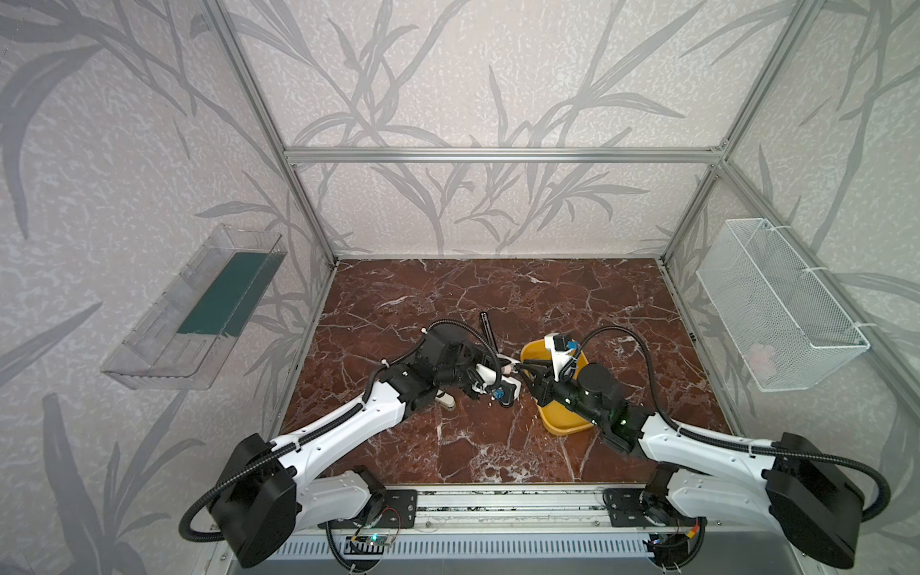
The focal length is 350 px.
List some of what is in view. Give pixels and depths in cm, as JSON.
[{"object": "pink object in basket", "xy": [761, 354], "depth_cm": 75.0}, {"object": "aluminium base rail", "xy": [388, 507], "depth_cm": 74.7}, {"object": "white wire mesh basket", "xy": [776, 333], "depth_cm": 79.9}]
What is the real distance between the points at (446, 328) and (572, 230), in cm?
74.9
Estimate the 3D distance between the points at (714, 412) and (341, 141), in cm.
120.5
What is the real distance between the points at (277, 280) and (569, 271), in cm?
89.3
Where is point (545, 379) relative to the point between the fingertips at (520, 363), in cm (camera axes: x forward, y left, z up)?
-10.1, -3.7, -1.0
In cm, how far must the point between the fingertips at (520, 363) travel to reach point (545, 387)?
11.2
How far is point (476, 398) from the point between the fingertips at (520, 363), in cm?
14.7
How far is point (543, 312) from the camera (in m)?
1.091
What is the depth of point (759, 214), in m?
0.840
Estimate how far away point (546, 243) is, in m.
1.240
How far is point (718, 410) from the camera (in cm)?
90.6
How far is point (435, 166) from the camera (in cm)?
101.2
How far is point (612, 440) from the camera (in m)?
0.612
